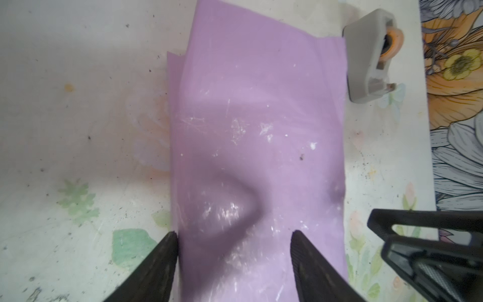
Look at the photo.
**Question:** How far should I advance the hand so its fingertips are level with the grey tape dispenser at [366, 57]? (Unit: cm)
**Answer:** 21.9 centimetres

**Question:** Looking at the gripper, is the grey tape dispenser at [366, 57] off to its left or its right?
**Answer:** right

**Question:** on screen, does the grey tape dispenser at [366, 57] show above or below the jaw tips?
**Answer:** above

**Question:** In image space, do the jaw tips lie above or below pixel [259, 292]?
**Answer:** above

